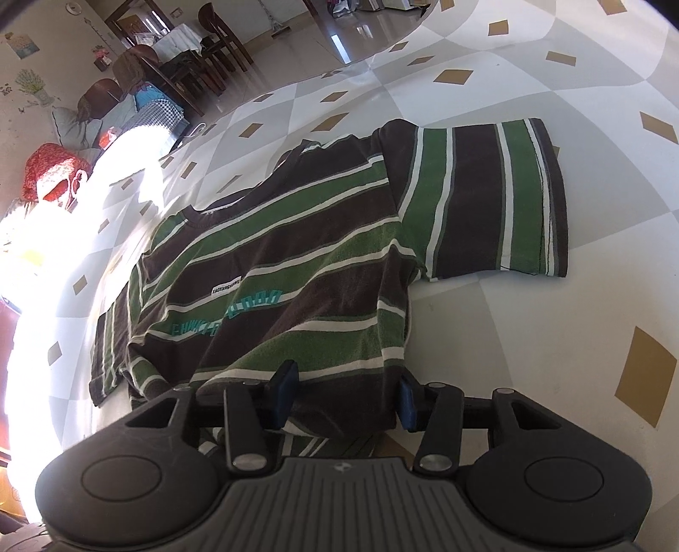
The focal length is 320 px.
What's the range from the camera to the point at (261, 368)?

about 17.4 centimeters

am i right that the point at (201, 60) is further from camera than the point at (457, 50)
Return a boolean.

true

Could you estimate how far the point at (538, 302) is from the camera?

about 15.7 centimeters

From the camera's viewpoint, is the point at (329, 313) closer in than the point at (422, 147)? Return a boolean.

true

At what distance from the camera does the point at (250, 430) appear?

about 6.8 centimeters

